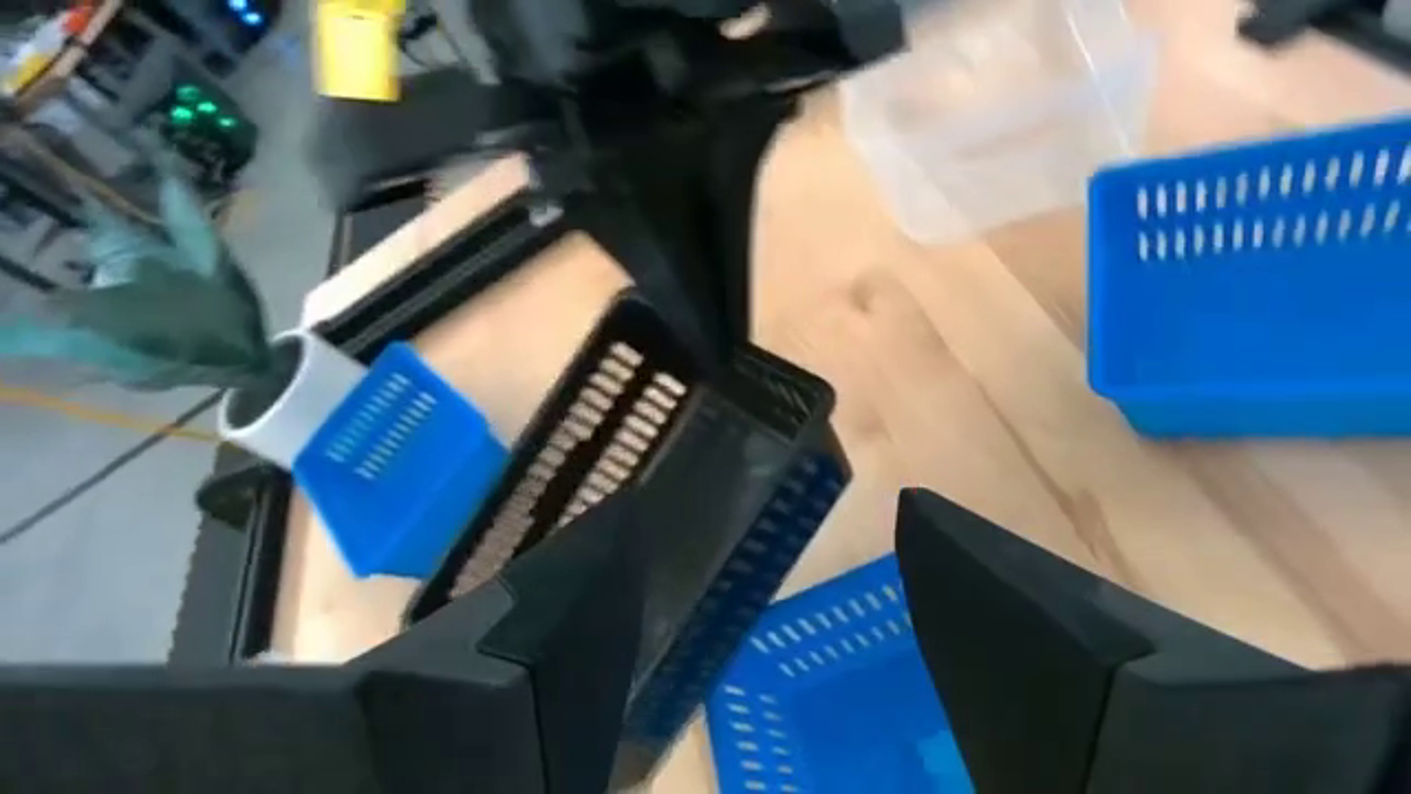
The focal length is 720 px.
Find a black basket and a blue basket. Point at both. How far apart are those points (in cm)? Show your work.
Black basket: at (620, 406), depth: about 22.6 cm
Blue basket: at (1246, 234), depth: about 30.1 cm
Gap across the image: about 26.7 cm
Depth gap = 30.1 - 22.6 = 7.5 cm
Distance = sqrt(gap across the image^2 + depth gap^2) = sqrt(26.7^2 + 7.5^2) = 27.7 cm
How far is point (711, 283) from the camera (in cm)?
21.6
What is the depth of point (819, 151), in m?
0.485
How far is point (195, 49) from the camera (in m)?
4.682
